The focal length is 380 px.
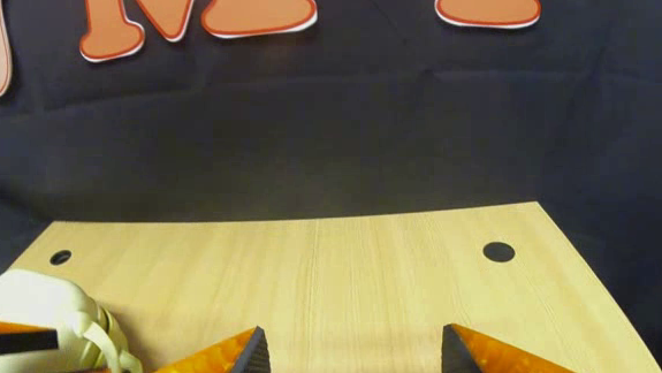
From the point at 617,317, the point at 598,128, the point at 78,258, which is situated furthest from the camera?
the point at 78,258

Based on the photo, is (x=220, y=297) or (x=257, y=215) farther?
(x=257, y=215)

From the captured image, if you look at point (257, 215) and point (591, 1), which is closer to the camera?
point (591, 1)

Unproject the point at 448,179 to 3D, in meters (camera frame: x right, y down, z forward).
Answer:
(0.210, -0.014, 0.638)

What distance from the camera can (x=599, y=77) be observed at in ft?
1.59

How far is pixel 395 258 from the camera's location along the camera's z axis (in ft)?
1.94

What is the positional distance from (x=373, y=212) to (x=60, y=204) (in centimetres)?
69.5

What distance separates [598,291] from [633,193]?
30.5 cm

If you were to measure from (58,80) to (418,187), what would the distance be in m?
0.68

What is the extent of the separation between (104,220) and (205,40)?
0.52 metres

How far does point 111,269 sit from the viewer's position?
601mm

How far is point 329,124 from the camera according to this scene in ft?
1.84

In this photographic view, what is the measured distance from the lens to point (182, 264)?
616 millimetres

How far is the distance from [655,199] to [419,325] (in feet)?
1.90

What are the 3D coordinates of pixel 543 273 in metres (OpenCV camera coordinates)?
(0.340, 0.162, 0.509)

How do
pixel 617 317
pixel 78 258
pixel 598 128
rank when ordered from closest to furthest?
1. pixel 617 317
2. pixel 598 128
3. pixel 78 258

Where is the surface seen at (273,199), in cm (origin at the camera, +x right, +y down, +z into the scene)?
(-10.5, 2.8, 66.8)

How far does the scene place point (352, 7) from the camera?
437 millimetres

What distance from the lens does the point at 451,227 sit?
25.53 inches

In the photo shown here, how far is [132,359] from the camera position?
384 millimetres

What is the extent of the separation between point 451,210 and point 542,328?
332 mm

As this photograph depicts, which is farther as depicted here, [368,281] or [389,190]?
[389,190]

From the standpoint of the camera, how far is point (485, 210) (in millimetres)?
685
